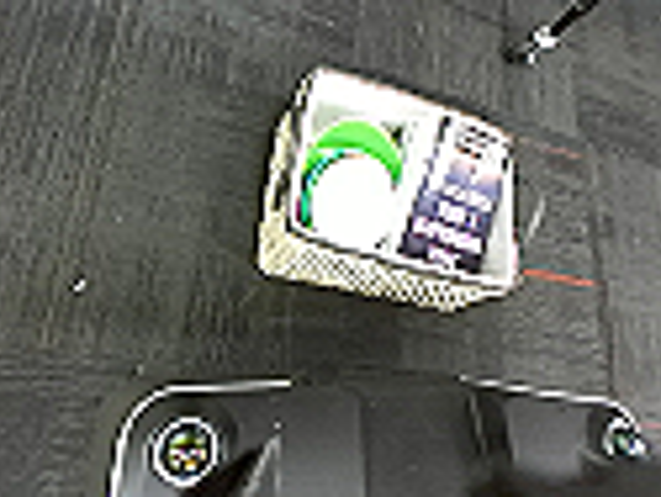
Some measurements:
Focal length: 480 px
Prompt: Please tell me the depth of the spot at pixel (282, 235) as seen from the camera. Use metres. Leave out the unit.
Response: 0.639

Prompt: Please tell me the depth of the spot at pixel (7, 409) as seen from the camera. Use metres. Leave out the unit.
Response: 0.595

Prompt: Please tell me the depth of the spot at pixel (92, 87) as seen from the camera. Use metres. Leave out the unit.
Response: 0.749

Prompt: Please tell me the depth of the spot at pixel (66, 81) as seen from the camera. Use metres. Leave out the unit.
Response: 0.736

